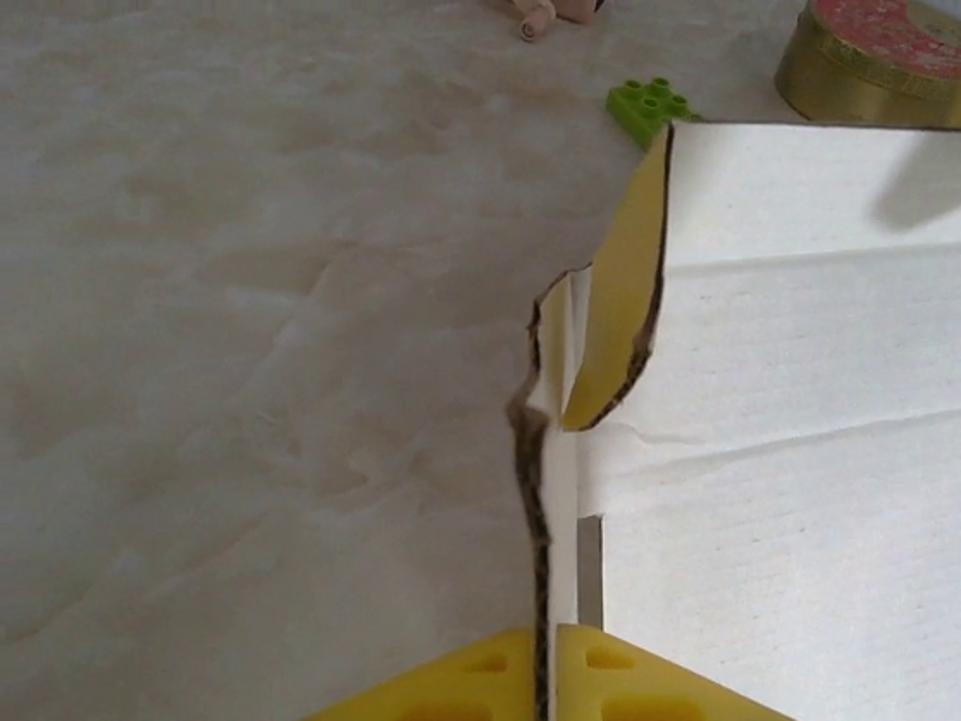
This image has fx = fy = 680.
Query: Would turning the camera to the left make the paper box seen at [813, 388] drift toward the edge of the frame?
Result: yes
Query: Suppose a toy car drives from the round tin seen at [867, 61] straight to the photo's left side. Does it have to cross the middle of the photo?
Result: yes
